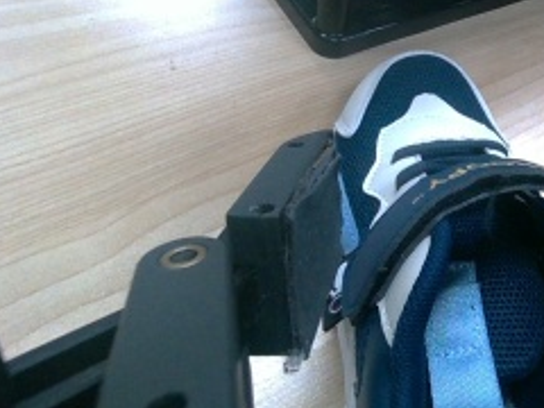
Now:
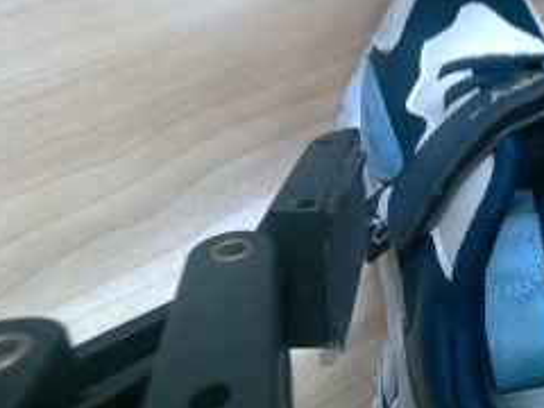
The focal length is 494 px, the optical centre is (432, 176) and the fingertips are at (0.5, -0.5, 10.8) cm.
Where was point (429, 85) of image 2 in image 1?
[384, 168]
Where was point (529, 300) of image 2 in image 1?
[470, 363]
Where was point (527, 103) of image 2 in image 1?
[457, 191]
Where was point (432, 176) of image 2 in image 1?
[379, 254]
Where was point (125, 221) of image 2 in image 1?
[98, 295]
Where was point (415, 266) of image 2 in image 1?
[365, 334]
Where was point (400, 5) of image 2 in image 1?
[360, 95]
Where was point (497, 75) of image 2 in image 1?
[443, 160]
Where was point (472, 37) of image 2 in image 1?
[424, 124]
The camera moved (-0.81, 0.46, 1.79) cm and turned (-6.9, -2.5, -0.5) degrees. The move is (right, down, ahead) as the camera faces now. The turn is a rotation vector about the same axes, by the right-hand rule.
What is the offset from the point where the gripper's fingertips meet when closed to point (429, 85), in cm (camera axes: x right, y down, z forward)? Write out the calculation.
In image 1: (384, 168)
Lens distortion: small
With the camera's turn undone = (384, 168) rotated by (6.9, 2.5, 0.5) degrees = (406, 108)
Shift in x = 406 − 429 = -23 px
Pixels from centre = 406 − 432 = -26 px
Depth = (focal length × move right − pixels from centre × move ahead) ÷ shift = (494 × (-0.81) − (-26) × 1.79) ÷ (-23) = (-400.14 − (-46.54)) ÷ (-23) = -353.6 ÷ (-23) = 15.4 cm
Right of the camera = (x − centre x) × depth ÷ focal length = (429 − 432) × 15.4 ÷ 494 = -0.1 cm
Down from the camera = (y − centre y) × depth ÷ focal length = (85 − 176) × 15.4 ÷ 494 = -2.8 cm
Offset = (right, down, depth) − fingertips = (-0.1, -2.8, 15.4) − (0.5, -0.5, 10.8) = (-0.6, -2.3, 4.6) cm
Between the fingers? no
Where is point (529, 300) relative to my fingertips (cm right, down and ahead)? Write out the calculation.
In image 1: (470, 363)
Lens distortion: small
With the camera's turn undone = (470, 363) rotated by (6.9, 2.5, 0.5) degrees = (489, 299)
Shift in x = 489 − 529 = -40 px
Pixels from centre = 489 − 432 = 57 px
Depth = (focal length × move right − pixels from centre × move ahead) ÷ shift = (494 × (-0.81) − 57 × 1.79) ÷ (-40) = (-400.14 − 102.03) ÷ (-40) = -502.17 ÷ (-40) = 12.6 cm
Right of the camera = (x − centre x) × depth ÷ focal length = (529 − 432) × 12.6 ÷ 494 = 2.5 cm
Down from the camera = (y − centre y) × depth ÷ focal length = (300 − 176) × 12.6 ÷ 494 = 3.2 cm
Offset = (right, down, depth) − fingertips = (2.5, 3.2, 12.6) − (0.5, -0.5, 10.8) = (2.0, 3.7, 1.8) cm
Between the fingers? no
